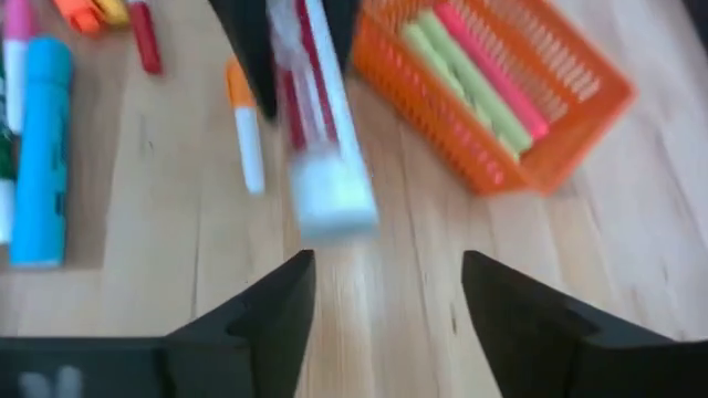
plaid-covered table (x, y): no plaid-covered table visible
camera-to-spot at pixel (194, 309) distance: 0.175 m
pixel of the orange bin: (520, 100)
